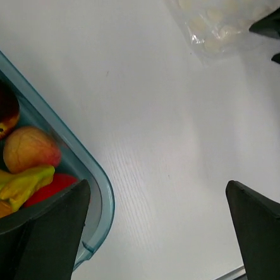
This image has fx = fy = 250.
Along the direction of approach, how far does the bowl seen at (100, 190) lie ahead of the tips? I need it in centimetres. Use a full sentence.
The approach-axis offset between the TCP and the bowl seen at (100, 190) is 7.5 centimetres.
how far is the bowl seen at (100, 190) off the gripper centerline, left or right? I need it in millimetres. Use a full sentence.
With respect to the gripper tips, the lateral displacement of the bowl seen at (100, 190) is 73 millimetres to the left.
